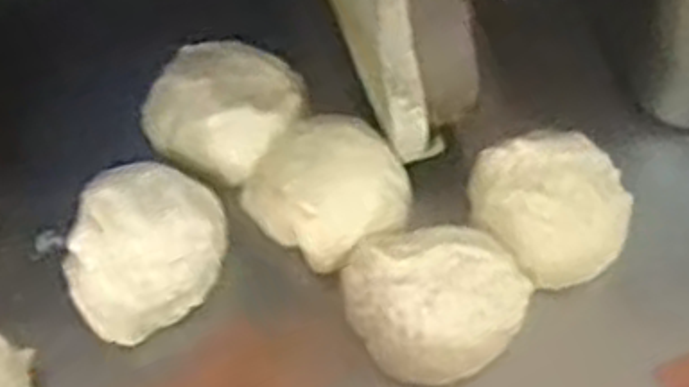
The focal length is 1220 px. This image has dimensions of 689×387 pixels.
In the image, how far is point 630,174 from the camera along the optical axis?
59.0cm

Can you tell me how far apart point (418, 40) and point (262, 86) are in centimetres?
8.8

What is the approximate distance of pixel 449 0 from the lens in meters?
0.511

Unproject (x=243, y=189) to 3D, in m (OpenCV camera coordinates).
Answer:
(-0.047, -0.002, 0.572)

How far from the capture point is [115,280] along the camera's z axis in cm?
52.7

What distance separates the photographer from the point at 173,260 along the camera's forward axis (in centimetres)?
53.0

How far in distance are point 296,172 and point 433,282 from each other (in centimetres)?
8.1

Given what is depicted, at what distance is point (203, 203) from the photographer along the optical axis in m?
0.541

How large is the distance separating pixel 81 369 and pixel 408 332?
148 millimetres

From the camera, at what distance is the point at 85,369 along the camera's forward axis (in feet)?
1.797

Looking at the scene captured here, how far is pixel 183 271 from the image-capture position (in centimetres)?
53.3

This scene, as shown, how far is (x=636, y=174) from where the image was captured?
0.589m

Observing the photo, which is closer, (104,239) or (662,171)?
(104,239)

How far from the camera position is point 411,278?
0.513 metres

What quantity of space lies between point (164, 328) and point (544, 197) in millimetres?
175

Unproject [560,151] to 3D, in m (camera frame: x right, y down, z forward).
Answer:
(0.096, -0.019, 0.539)

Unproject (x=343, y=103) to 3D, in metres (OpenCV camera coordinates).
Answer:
(0.000, -0.048, 0.645)

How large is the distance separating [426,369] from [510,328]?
40mm

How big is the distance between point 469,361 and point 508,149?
0.099m
